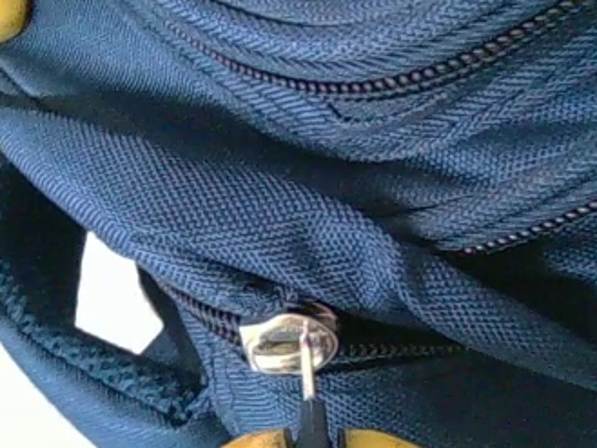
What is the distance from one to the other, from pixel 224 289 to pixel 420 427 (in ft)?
0.125

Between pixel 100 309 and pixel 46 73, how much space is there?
0.284 metres

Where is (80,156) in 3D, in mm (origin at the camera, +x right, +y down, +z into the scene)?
(-36, -11, 119)

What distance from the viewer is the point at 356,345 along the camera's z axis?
0.345 ft

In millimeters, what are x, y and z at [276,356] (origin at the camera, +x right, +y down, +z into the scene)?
(-3, 18, 96)

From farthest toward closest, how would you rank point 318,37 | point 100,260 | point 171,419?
point 100,260, point 171,419, point 318,37

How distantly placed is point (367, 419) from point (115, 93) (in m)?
0.071

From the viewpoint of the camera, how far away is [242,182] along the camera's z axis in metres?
0.107

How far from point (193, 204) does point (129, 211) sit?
0.038ft

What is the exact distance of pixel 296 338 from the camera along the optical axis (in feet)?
0.311

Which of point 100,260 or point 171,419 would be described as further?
point 100,260

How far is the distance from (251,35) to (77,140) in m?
0.039

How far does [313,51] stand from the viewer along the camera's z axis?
0.322ft

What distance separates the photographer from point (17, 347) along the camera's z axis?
159mm

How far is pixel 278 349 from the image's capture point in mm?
96

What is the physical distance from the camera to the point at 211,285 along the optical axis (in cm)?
10.7

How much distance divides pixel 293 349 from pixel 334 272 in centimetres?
1.3

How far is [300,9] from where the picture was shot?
0.100m

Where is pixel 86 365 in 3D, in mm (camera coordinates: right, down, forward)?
(-43, 29, 146)

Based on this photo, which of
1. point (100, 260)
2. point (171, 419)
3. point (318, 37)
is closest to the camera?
point (318, 37)

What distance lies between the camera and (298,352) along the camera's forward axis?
95 mm

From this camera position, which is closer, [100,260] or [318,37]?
[318,37]
